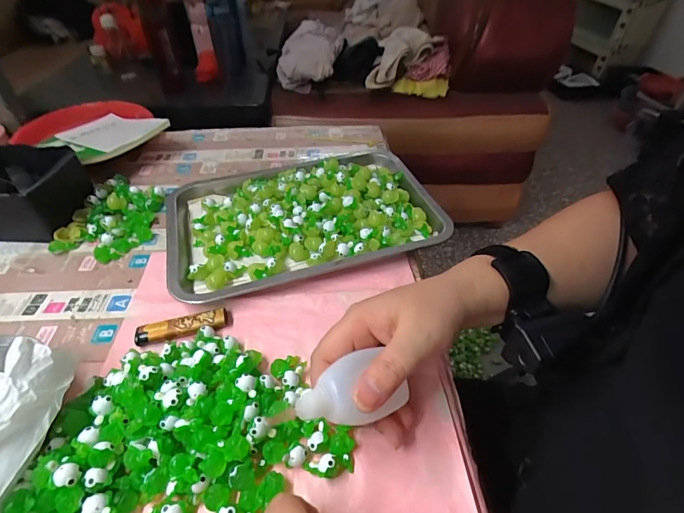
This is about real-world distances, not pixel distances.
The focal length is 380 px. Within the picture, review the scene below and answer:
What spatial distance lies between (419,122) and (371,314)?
3.193 feet

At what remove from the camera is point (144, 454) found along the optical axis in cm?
25.2

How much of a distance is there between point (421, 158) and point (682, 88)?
4.881ft

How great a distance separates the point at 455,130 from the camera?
3.683 ft

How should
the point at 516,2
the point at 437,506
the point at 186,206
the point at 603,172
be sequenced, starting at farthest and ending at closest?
the point at 603,172 > the point at 516,2 > the point at 186,206 > the point at 437,506

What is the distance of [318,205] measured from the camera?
0.450m

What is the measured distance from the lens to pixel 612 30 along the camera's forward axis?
1988mm

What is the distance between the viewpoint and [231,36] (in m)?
1.083

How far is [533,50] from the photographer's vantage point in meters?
1.089

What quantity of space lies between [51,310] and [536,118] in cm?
123.1

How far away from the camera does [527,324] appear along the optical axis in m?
0.285

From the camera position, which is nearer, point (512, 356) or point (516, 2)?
point (512, 356)

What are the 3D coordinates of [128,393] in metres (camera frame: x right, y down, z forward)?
(-0.160, 0.103, 0.284)

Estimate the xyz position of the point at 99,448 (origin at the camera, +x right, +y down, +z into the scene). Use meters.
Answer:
(-0.161, 0.127, 0.251)

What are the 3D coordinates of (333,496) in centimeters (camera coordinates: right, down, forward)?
(-0.6, 16.4, 25.9)

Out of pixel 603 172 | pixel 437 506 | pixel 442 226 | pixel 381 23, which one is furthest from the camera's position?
pixel 603 172

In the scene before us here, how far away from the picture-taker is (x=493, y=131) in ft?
3.700

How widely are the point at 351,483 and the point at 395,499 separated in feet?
0.102

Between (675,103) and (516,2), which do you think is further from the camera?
(675,103)

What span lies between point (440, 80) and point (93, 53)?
1.049 metres

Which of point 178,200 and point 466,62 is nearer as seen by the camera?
point 178,200

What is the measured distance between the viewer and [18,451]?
0.242 metres

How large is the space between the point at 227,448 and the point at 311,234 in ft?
0.770
